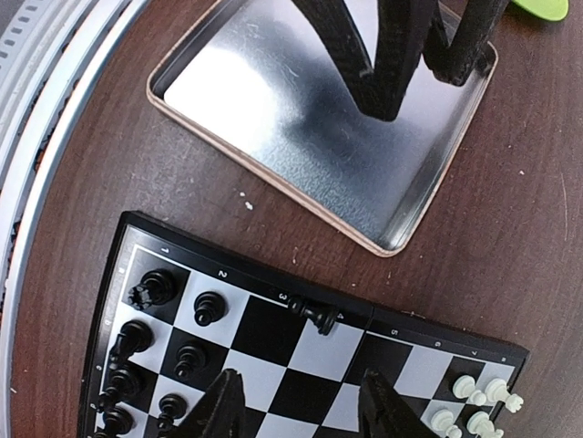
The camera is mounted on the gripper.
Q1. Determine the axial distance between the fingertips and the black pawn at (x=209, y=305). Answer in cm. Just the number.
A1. 4.8

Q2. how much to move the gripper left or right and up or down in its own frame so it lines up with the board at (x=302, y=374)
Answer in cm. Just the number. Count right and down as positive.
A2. [0.2, 5.0]

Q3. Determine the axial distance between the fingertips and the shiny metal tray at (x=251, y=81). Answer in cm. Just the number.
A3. 11.7

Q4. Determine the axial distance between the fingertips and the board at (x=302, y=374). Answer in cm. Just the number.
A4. 4.2

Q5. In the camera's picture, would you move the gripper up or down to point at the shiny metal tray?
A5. up

